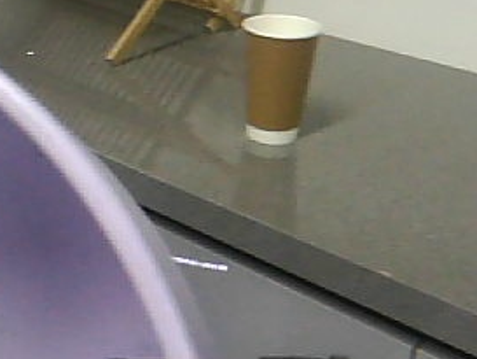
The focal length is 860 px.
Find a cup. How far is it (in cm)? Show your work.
Location: (280, 39)
Edges: (282, 14), (282, 144)
Size in the image = 144 - 14 = 130 px
Actual size ≈ 14.9 cm
Distance = focal length × actual size / size in the image = 860 × 14.9 / 130 = 98.6 cm
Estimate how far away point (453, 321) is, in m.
0.724
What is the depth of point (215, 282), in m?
0.893
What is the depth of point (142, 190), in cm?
91.4
